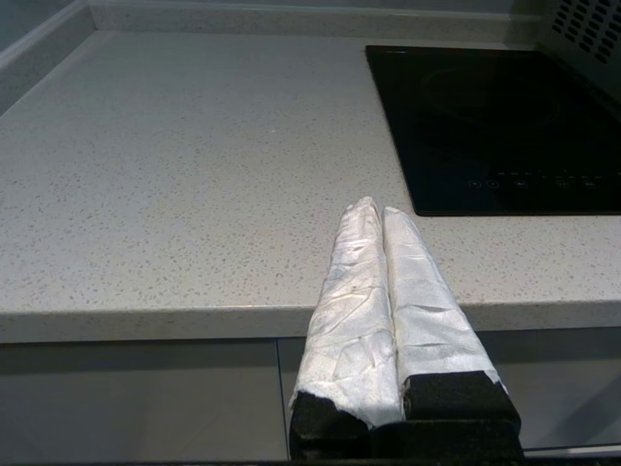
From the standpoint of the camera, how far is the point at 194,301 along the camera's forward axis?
28.6 centimetres

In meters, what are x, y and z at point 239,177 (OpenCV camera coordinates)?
(-0.064, -0.052, 0.394)

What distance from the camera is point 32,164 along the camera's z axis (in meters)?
0.404

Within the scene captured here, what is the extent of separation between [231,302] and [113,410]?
15.8 cm

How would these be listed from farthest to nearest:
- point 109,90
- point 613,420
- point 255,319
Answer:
point 109,90 > point 613,420 > point 255,319

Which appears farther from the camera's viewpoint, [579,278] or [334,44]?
[334,44]

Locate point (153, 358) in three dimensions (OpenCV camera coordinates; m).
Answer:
(-0.113, 0.091, 0.311)

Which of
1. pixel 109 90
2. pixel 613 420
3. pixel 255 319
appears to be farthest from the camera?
pixel 109 90

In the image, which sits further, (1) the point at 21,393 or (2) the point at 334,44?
(2) the point at 334,44

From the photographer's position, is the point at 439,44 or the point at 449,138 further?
the point at 439,44

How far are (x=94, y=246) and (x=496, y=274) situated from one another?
301 millimetres

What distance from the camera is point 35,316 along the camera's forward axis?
0.281m

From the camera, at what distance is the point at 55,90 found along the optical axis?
1.717 feet

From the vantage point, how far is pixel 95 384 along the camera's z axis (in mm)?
327

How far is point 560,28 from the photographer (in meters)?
0.627

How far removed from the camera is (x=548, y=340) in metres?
0.313

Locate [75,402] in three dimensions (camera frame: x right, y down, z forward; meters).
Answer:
(-0.185, 0.134, 0.341)

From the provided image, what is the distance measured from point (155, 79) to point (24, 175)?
0.224 metres

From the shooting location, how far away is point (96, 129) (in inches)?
17.92

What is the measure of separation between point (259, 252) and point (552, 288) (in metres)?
0.217

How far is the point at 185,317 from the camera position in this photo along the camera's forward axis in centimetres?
28.5

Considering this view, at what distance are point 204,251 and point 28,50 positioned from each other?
40.6 centimetres

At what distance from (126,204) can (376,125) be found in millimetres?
272
